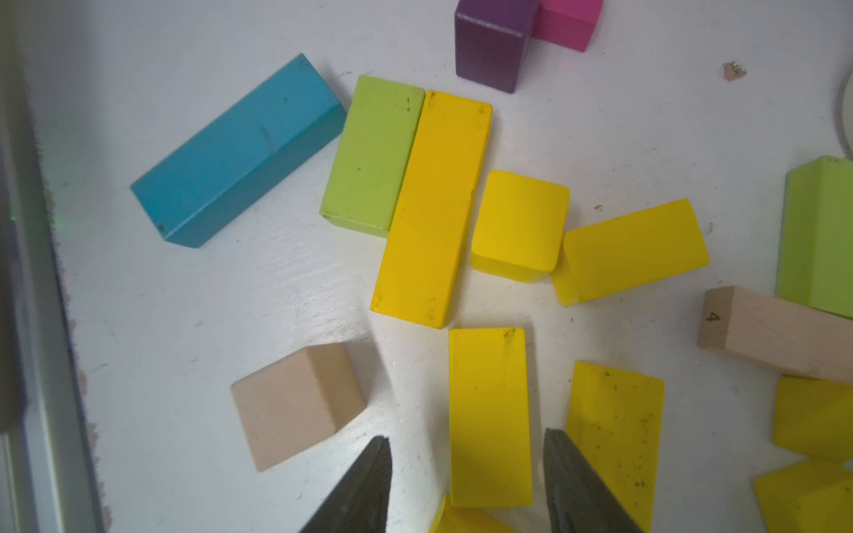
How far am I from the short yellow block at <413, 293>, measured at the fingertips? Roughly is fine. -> Looks like 2 inches.
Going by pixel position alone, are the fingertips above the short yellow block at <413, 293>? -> No.
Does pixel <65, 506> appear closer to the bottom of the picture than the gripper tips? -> Yes.
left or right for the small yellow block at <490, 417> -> I'm going with right.
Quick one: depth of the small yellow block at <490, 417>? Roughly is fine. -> Somewhere near 4 inches.
